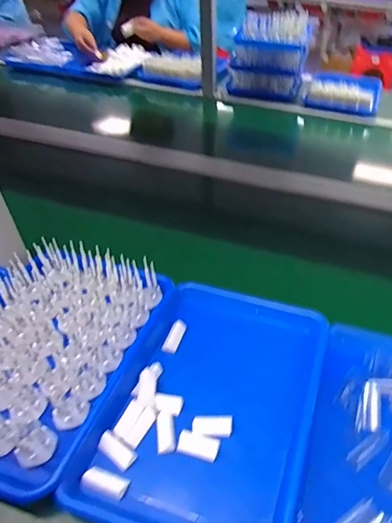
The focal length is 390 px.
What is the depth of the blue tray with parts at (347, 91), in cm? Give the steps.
Edges: (305, 86), (380, 99)
Real size ≈ 25.5 cm
Size in the image = sqrt((380 - 305)^2 + (99 - 86)^2) = 76 px
Distance = focal length * real size / size in the image = 390 * 25.5 / 76 = 130.9 cm
